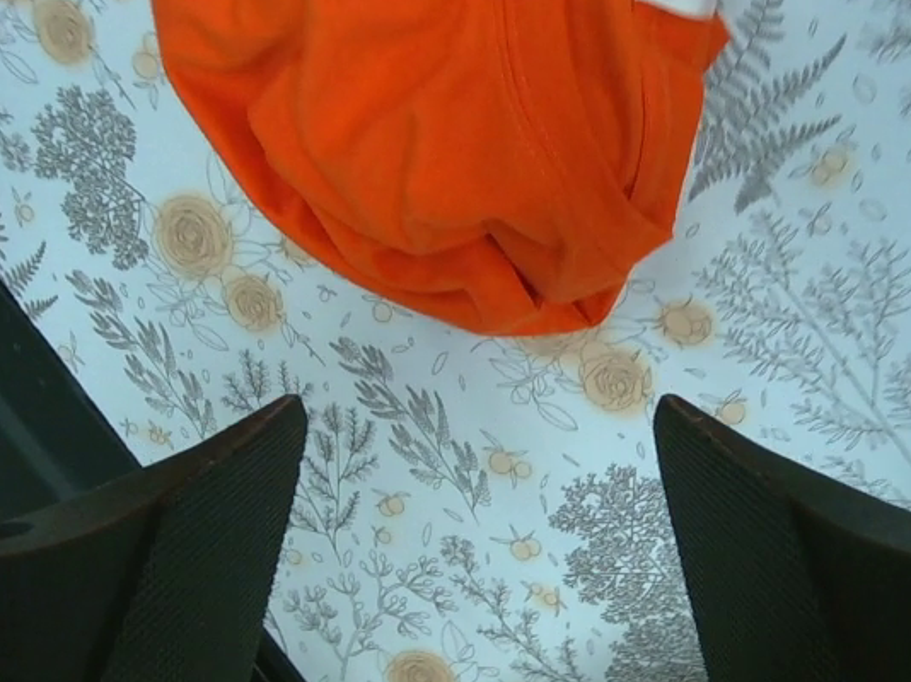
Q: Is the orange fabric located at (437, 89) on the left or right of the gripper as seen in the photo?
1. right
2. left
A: 2. left
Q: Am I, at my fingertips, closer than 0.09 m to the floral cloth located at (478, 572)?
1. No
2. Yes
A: 1. No
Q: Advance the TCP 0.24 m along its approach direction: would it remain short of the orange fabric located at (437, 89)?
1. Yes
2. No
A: 2. No
